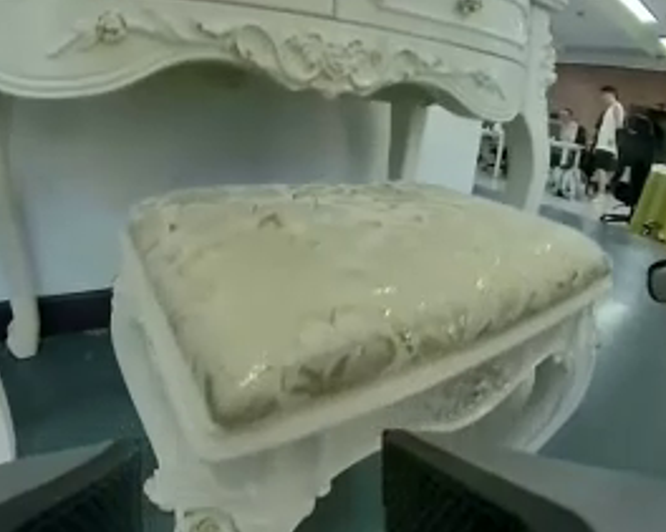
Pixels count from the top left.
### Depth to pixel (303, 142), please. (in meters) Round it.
Around 0.88 meters.

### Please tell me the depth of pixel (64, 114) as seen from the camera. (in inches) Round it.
It's roughly 22 inches from the lens.

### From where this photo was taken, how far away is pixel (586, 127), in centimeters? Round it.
Looks like 519 centimeters.

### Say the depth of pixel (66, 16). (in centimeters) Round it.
Depth: 23 centimeters.

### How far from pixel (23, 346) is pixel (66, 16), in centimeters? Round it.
My estimate is 68 centimeters.

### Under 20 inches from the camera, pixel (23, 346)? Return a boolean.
False

